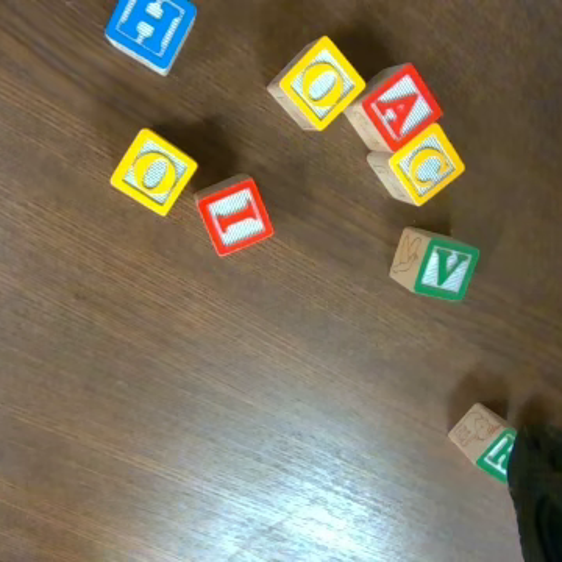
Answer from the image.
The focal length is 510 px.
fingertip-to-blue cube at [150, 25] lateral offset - Left 3.3 cm.
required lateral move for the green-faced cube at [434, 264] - Right.
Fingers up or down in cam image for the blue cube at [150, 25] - Up.
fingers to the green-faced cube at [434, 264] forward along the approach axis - 17.0 cm.
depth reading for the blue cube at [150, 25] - 21.6 cm.
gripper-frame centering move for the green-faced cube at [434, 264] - Right 10.7 cm, down 3.5 cm.
